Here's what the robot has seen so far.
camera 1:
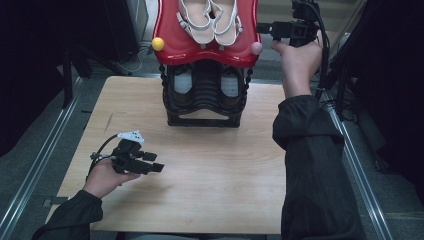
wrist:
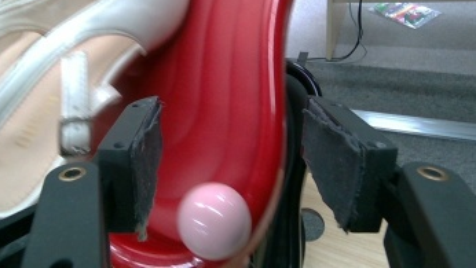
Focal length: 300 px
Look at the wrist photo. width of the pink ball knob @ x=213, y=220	3.2 cm
